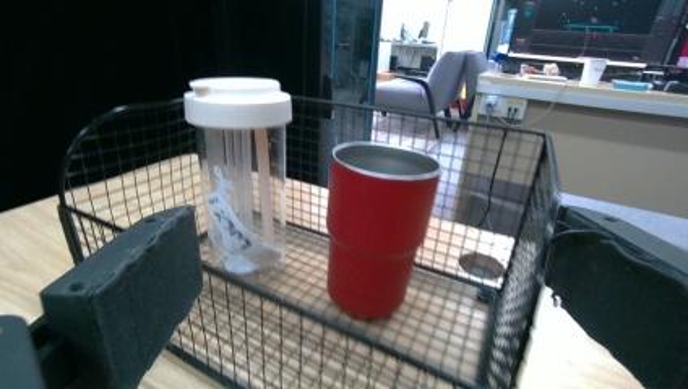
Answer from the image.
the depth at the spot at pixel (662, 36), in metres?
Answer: It's about 1.446 metres away.
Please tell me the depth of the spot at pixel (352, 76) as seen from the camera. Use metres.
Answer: Around 1.807 metres.
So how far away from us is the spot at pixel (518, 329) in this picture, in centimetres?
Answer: 15.2 centimetres from the camera.
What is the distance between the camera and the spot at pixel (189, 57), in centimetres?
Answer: I'd say 137.4 centimetres.
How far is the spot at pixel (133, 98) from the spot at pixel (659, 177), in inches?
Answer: I'd say 74.8 inches.
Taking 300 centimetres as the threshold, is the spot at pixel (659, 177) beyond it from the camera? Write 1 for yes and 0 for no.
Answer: 0
